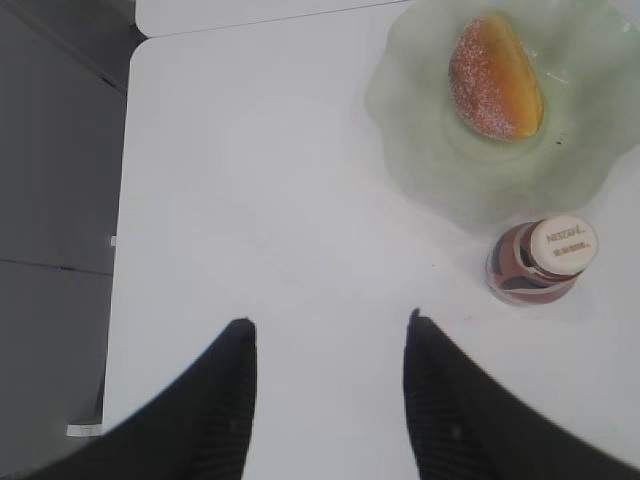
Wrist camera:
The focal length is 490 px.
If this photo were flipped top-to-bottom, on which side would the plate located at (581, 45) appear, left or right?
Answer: Right
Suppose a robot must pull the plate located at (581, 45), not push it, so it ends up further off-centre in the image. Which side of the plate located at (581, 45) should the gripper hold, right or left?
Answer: Right
